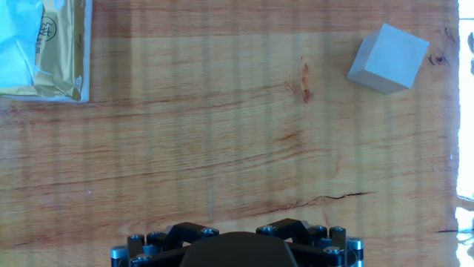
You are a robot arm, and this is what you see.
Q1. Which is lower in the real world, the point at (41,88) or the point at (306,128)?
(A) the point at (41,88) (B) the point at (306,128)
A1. B

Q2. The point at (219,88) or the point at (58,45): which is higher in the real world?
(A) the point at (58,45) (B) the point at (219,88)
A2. A

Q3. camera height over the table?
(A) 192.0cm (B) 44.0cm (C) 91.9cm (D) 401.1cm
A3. B

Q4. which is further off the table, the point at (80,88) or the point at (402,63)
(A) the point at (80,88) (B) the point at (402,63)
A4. B

